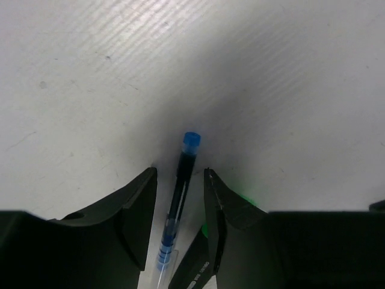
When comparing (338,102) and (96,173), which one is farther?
(96,173)

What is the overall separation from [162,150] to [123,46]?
0.062m

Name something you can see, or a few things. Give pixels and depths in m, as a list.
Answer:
- blue-capped pen (179,192): 0.151 m

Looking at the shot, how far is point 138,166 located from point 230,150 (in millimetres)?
59

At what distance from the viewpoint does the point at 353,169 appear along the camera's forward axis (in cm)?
14.7

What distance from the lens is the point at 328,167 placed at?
0.147 m

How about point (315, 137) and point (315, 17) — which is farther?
point (315, 137)

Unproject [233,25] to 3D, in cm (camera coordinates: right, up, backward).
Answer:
(2.2, 6.0, -11.5)

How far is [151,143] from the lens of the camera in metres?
0.143

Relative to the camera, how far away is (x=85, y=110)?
5.33 inches

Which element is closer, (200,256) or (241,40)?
(241,40)

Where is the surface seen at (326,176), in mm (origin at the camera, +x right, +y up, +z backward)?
(88, -19, -150)

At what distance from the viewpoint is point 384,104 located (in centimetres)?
12.9

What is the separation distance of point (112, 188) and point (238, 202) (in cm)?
9.8

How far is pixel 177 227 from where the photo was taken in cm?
16.6

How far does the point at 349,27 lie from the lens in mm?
114

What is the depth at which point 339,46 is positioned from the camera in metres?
0.117
